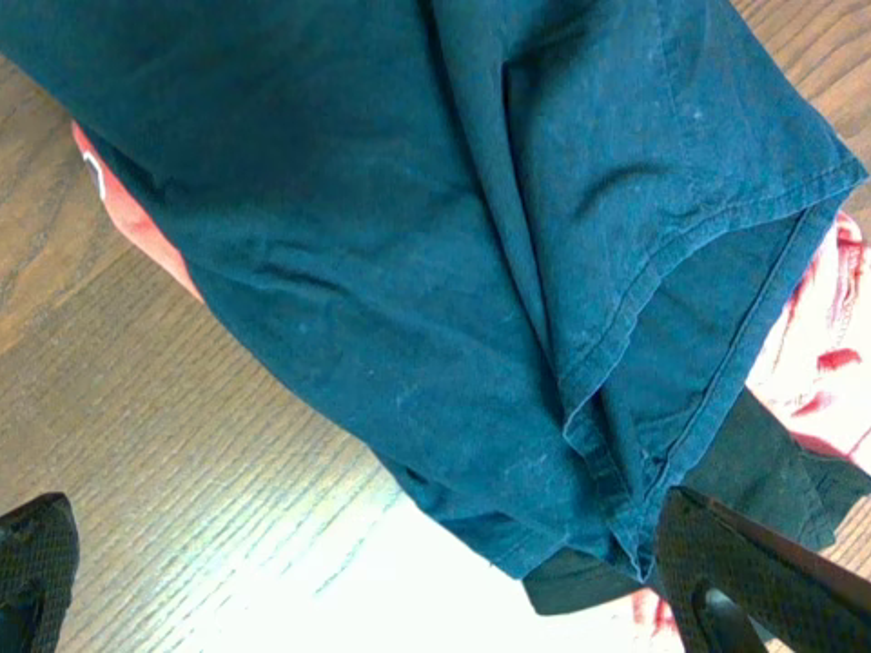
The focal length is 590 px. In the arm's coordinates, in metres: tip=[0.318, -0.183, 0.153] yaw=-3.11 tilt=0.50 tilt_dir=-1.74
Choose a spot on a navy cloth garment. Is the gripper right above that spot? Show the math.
Navy cloth garment: pixel (494, 198)
Where the gripper would land: (321, 427)
Error right in the image ≈ 0.060 m
Error up in the image ≈ 0.088 m
Image right, in the arm's axes = (cos(yaw), sin(yaw)) = (cos(-3.11), sin(-3.11)) = (-1.000, -0.032)
Image up, in the arm's axes = (-sin(yaw), cos(yaw)) = (0.032, -1.000)
Move = error right * image right + error up * image up = 0.060 * (-1.000, -0.032) + 0.088 * (0.032, -1.000) = (-0.057, -0.090) m
New position = tip + move = (0.318, -0.183) + (-0.057, -0.090) = (0.261, -0.273) m
Length of the move = sqrt((-0.057)^2 + (-0.090)^2) = 0.107 m
Lined up (within 0.02 m)? 0.107 >= 0.02, so no
